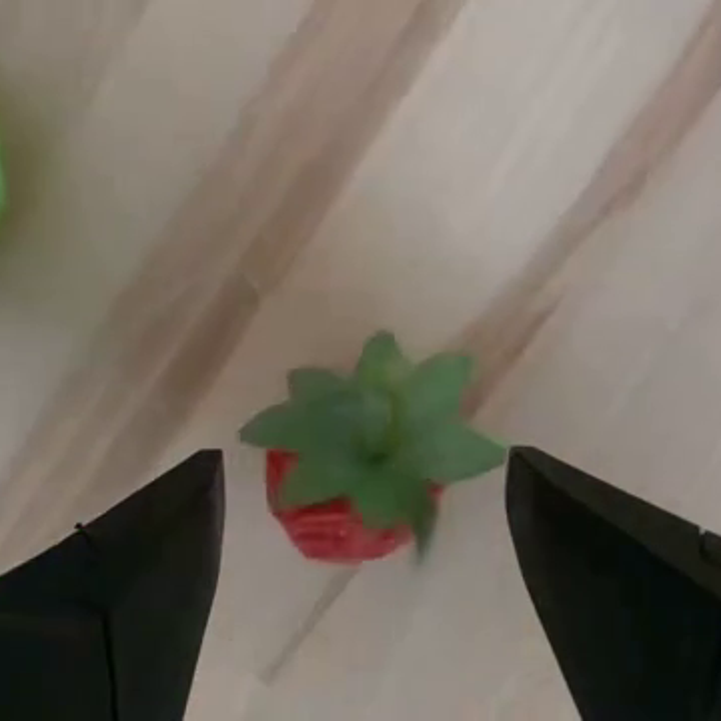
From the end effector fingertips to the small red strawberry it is 1.5 centimeters.
